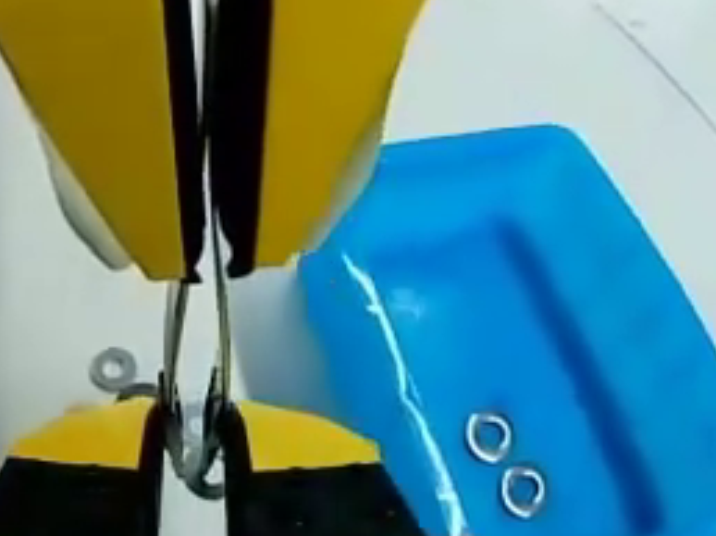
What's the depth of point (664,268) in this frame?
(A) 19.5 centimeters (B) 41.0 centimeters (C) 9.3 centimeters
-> A
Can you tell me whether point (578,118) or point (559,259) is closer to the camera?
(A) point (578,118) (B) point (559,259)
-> B
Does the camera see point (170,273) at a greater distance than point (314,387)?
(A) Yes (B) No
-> B
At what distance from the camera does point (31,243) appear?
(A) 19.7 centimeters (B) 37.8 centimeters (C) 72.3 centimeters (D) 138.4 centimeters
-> A
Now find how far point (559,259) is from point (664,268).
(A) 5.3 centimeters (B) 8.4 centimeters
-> A
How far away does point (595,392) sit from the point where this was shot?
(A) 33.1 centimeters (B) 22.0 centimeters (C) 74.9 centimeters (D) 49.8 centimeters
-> B
